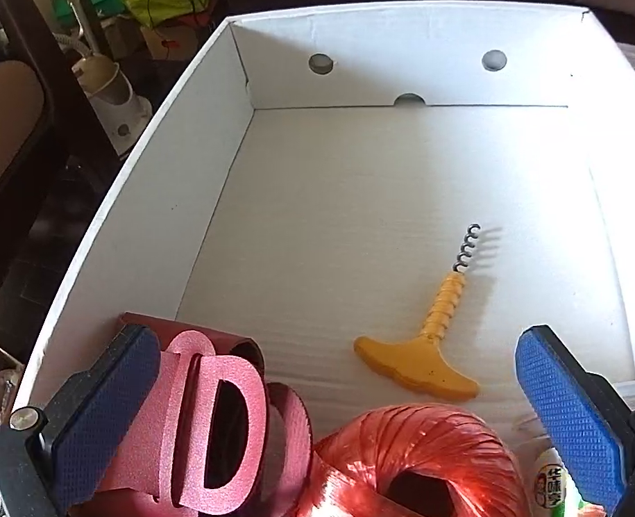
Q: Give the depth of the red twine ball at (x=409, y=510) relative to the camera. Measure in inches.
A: Approximately 4.9 inches.
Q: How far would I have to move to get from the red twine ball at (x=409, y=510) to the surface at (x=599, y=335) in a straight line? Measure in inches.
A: Approximately 6.9 inches.
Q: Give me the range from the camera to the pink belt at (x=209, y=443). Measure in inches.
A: Approximately 6.0 inches.
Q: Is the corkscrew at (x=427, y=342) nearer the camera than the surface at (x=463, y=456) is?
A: No.
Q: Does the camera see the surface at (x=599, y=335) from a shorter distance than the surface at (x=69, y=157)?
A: Yes.
